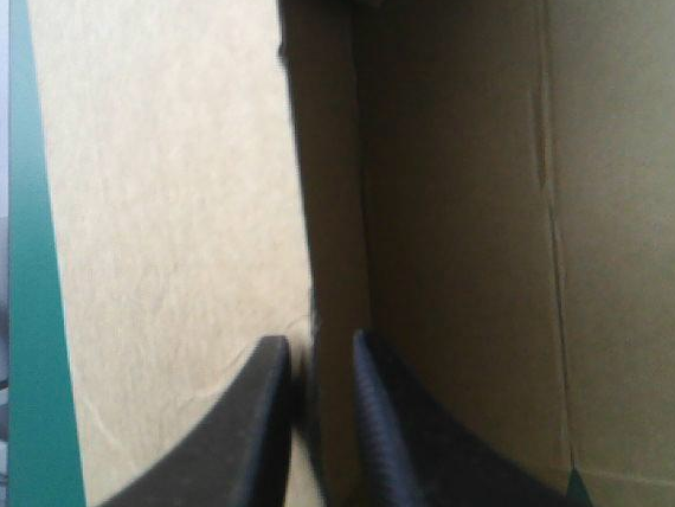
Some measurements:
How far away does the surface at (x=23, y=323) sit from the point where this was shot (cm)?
52.1 centimeters
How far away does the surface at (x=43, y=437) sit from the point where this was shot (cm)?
52.3 centimeters
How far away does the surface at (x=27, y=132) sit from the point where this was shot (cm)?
48.6 centimeters
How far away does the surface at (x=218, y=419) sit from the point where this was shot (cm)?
8.6 centimeters
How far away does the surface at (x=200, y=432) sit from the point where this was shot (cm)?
8.2 centimeters
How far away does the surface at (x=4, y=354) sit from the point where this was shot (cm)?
206.1 centimeters
